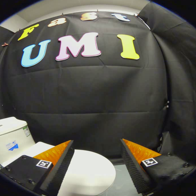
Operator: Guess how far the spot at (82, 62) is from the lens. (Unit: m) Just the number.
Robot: 0.652
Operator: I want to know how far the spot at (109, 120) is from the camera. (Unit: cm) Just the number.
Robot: 66.8
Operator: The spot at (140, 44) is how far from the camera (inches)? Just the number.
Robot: 25.4
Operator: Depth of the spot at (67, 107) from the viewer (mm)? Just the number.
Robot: 657
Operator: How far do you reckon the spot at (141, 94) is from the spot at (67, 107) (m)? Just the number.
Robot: 0.574
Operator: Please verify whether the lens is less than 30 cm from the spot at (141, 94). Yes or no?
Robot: No.
